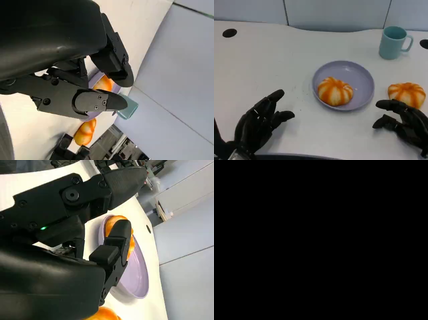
- The plated bread at column 102, row 83 is how far from the camera (cm)?
- It's about 33.3 cm away.
- From the camera's point of view, is pixel column 199, row 105 or pixel column 118, row 10 farther away?
- I'd go with pixel column 199, row 105.
- Which is more close to camera, pixel column 156, row 70 or pixel column 87, row 63?
- It looks like pixel column 87, row 63 is nearer.
- distance from camera to pixel column 184, row 131 (cm)?
- 59.5 cm, roughly.
- How far away from the viewer does pixel column 170, row 40 sit (cm)?
- About 52.5 cm.
- does pixel column 59, row 130 sit further than 20 cm away from the lens
True or false?
- True.
